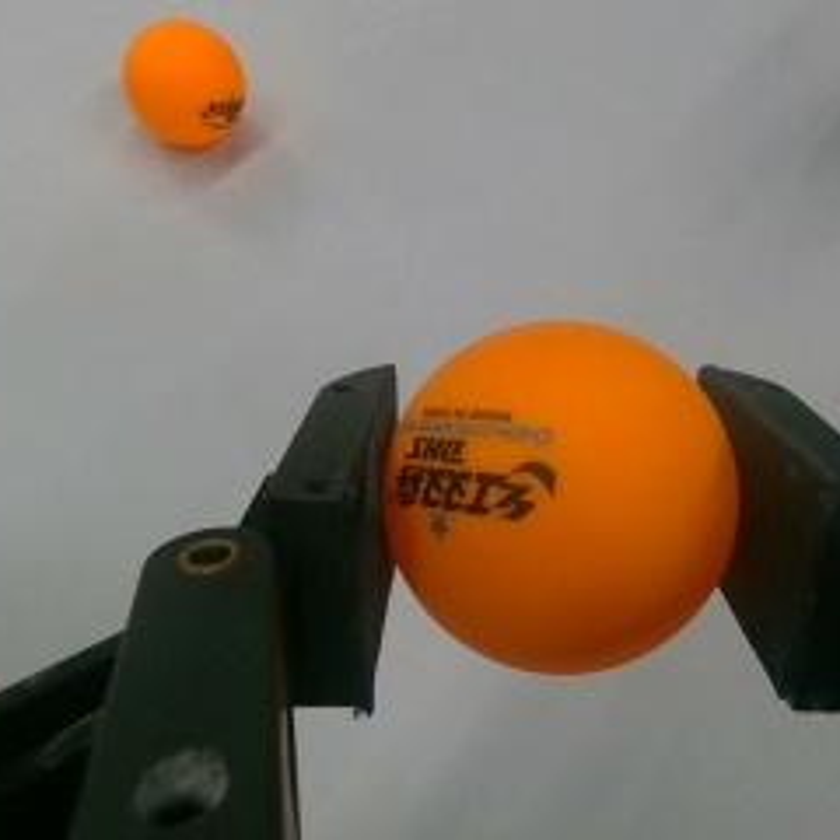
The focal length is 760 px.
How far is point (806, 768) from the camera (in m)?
0.212
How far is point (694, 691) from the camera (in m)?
0.217
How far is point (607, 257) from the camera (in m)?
0.278
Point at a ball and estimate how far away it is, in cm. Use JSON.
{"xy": [558, 481], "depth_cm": 8.0}
